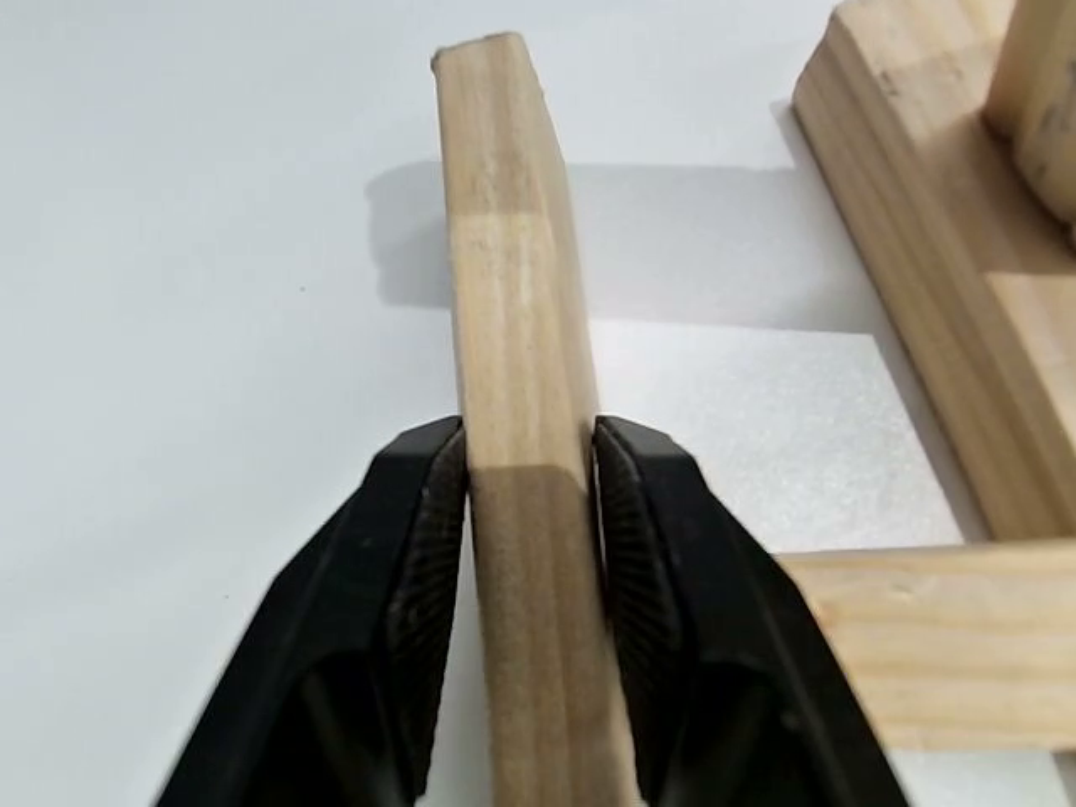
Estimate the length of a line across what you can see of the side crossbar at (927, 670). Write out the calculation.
Real size ~ 3.0 cm
Opposite edges: (927, 548), (927, 748)
Size in pixels = 748 - 548 = 200 px
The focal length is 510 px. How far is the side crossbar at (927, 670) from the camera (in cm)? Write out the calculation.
Depth = focal length * real size / size in pixels = 510 * 3.0 / 200 = 7.7 cm
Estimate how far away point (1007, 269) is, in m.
0.088
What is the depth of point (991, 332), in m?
0.090
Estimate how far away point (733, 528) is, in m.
0.065
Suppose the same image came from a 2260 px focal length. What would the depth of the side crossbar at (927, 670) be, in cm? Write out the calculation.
Depth = focal length * real size / size in pixels = 2260 * 3.0 / 200 = 33.9 cm
